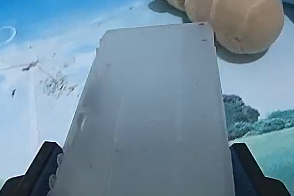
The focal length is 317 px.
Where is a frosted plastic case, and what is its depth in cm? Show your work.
Location: (148, 139)
Edges: (65, 142), (227, 136)
Size in pixels = √((227 − 65)² + (142 − 136)²) = 162 px
True size ≈ 5.7 cm
Depth = focal length × true size / size in pixels = 317 × 5.7 / 162 = 11.2 cm
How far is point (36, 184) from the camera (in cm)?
8.5
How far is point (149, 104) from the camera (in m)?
0.12
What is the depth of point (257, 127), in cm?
15.8
